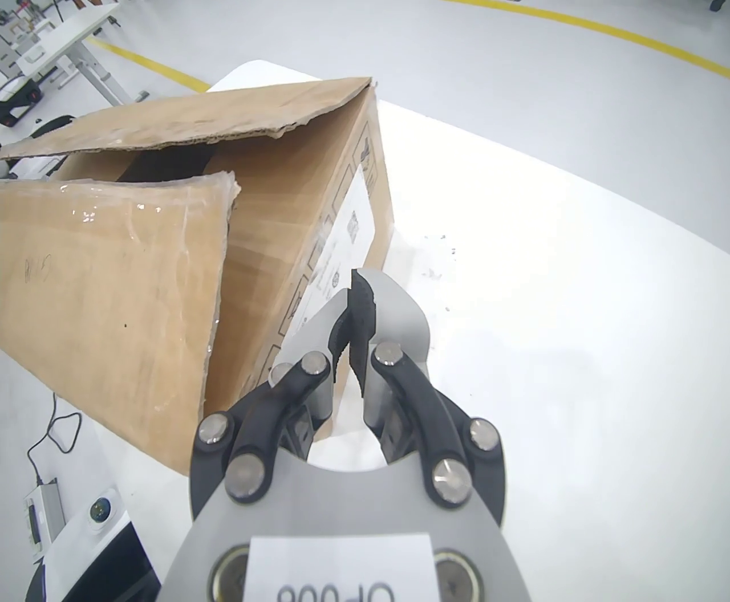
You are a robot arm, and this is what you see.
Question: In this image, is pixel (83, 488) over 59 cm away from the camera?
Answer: Yes.

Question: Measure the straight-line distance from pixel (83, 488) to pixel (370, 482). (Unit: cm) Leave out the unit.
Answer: 150.1

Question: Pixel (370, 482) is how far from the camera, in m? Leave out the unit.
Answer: 0.057

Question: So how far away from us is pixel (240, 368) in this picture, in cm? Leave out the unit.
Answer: 12.6

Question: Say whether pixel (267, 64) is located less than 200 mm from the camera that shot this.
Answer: No.

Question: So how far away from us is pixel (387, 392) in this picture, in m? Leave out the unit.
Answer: 0.080

